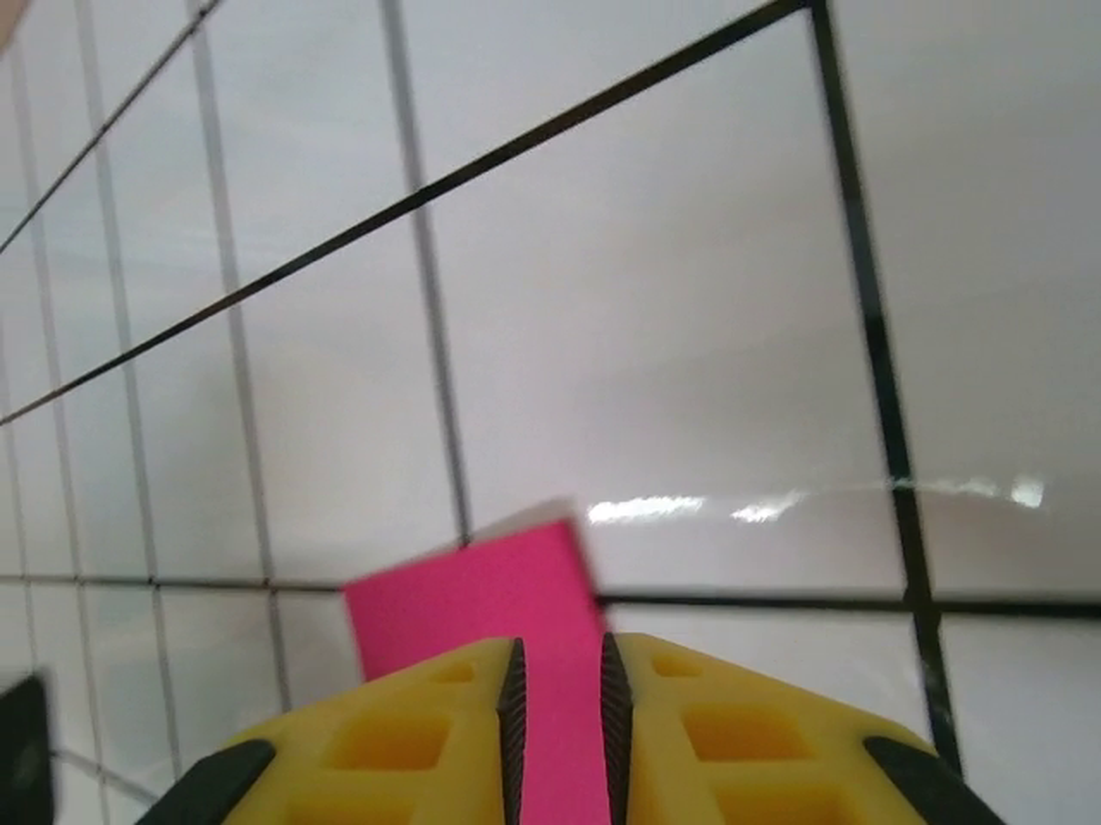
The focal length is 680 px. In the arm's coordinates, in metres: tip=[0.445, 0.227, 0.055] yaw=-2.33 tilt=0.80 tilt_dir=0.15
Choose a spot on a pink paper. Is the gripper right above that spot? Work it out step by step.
Pink paper: at (491, 593)
Where the gripper would land: (714, 598)
Offset right in the picture: about -0.056 m
Offset up in the picture: about -0.006 m
Picture right, in the arm's axes = (cos(yaw), sin(yaw)) = (cos(-2.33), sin(-2.33)) = (-0.688, -0.725)
Picture up, in the arm's axes = (-sin(yaw), cos(yaw)) = (0.725, -0.688)
Move = offset right * picture right + offset up * picture up = -0.056 * (-0.688, -0.725) + (-0.006) * (0.725, -0.688) = (0.034, 0.045) m
New position = tip + move = (0.445, 0.227) + (0.034, 0.045) = (0.479, 0.272) m
Distance to move = sqrt(0.034^2 + 0.045^2) = 0.056 m
Lined up (within 0.02 m)? 0.056 >= 0.02, so no
